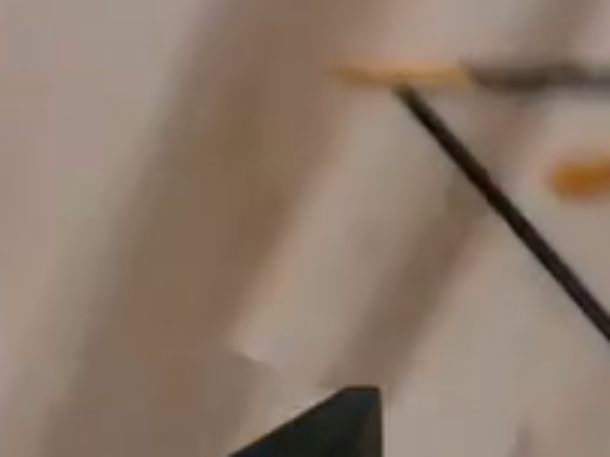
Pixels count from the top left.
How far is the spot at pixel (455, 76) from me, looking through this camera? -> It's roughly 25.1 cm from the lens.
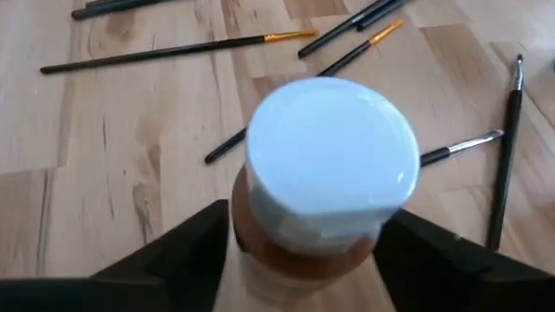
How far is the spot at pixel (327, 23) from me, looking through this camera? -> It's roughly 21.4 cm from the lens.
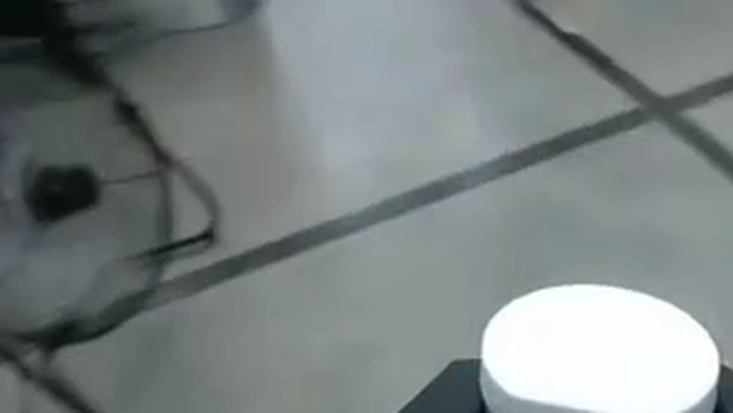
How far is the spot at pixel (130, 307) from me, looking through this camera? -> It's roughly 168.4 cm from the lens.
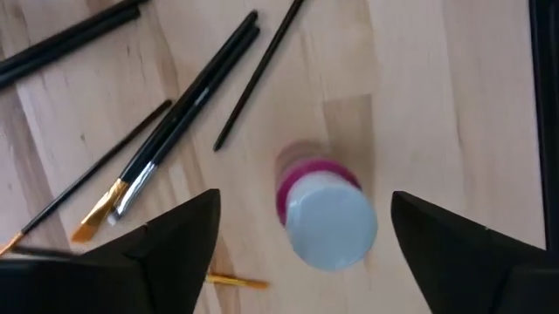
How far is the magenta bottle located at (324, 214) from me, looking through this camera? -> It's roughly 8.4 cm from the lens.
